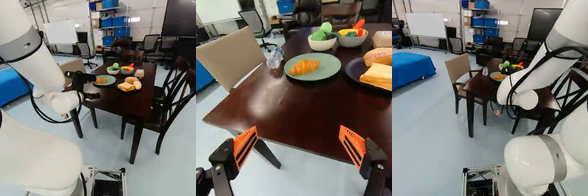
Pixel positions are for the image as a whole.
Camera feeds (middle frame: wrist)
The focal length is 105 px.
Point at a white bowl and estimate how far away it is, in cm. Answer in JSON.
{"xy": [322, 44], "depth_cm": 56.7}
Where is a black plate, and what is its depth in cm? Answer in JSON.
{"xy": [353, 69], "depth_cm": 43.3}
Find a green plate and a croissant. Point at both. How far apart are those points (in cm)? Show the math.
Green plate: at (328, 68), depth ≈ 46.5 cm
Croissant: at (304, 67), depth ≈ 43.8 cm
Offset in the image plane ≈ 10.8 cm
Depth offset = 46.5 − 43.8 = 2.7 cm
Straight-line distance = √(offset in the image plane² + depth offset²) = √(10.8² + 2.7²) = 11.1 cm
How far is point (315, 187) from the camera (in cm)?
73.1
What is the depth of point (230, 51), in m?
0.726
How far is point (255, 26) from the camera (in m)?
2.162
